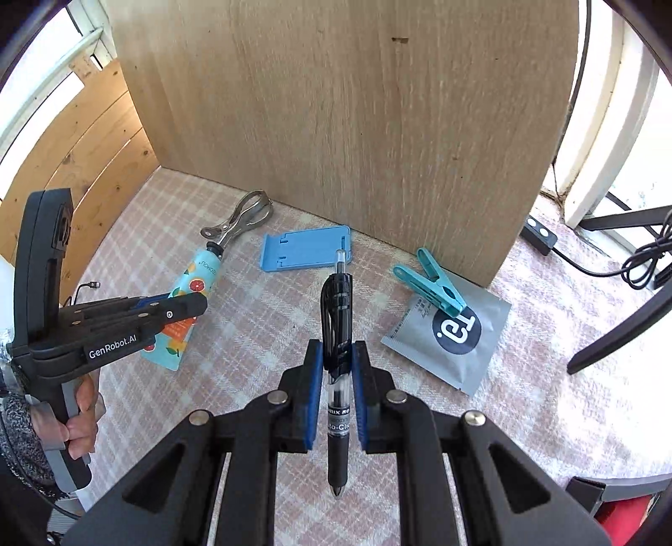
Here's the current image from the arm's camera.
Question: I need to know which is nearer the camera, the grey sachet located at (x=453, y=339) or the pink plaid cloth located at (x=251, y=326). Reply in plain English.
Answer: The grey sachet is the nearer one.

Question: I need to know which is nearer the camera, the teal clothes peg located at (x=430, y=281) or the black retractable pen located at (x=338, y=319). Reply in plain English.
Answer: The black retractable pen is the nearer one.

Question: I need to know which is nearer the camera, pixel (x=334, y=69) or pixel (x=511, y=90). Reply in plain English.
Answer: Pixel (x=511, y=90) is the nearer one.

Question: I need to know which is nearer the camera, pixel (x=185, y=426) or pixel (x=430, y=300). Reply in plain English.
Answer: Pixel (x=185, y=426) is the nearer one.

